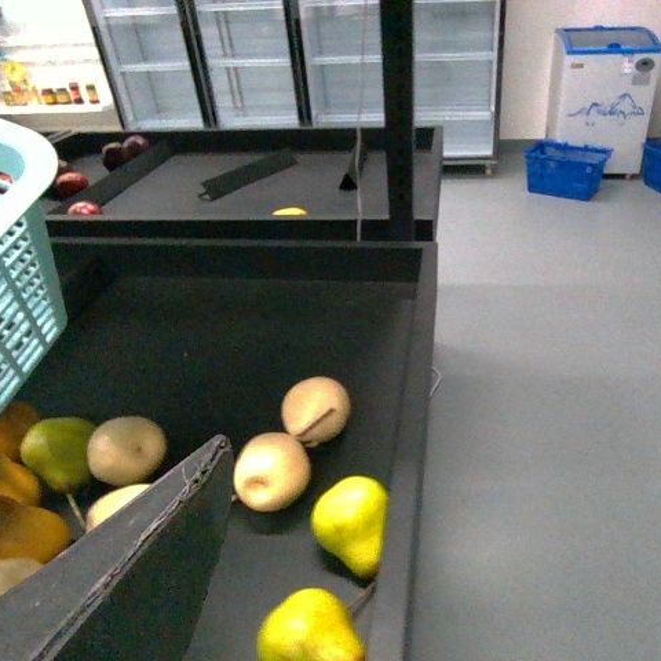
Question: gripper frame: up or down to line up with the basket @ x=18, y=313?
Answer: Shift down.

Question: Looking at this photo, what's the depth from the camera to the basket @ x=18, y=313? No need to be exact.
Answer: Looks like 382 millimetres.

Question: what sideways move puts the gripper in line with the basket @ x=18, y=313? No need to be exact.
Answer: From here, 286 millimetres to the left.

